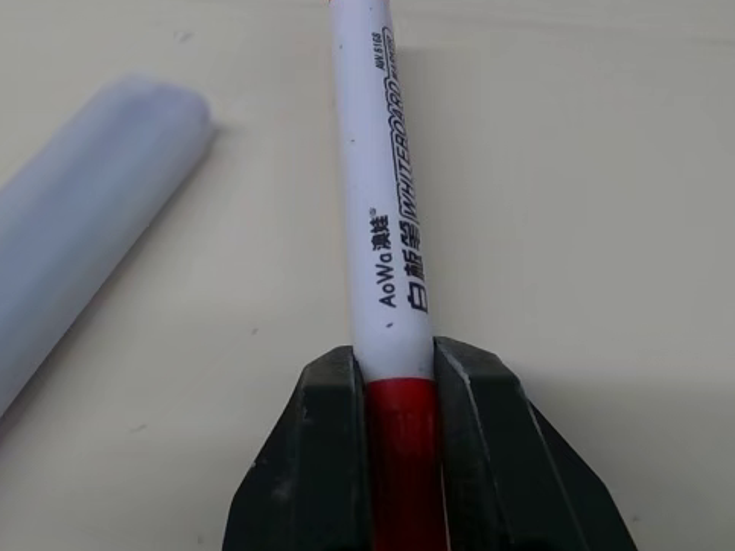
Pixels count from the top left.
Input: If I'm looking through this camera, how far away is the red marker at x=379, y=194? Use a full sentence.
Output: Looking through the camera, the red marker at x=379, y=194 is about 103 mm away.
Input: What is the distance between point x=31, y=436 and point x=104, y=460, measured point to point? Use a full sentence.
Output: The direct distance between point x=31, y=436 and point x=104, y=460 works out to 14 mm.
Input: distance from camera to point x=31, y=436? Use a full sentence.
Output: Point x=31, y=436 has a depth from the camera of 102 mm.
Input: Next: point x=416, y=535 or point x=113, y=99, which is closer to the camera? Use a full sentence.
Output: From the camera's viewpoint, the closer of point x=416, y=535 and point x=113, y=99 is point x=416, y=535.
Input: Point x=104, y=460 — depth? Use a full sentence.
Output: Point x=104, y=460 is at a depth of 102 mm.
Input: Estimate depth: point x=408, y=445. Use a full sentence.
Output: The distance from the camera to point x=408, y=445 is 84 mm.
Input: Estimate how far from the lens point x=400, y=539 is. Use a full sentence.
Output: The photo places point x=400, y=539 at a depth of 81 mm.
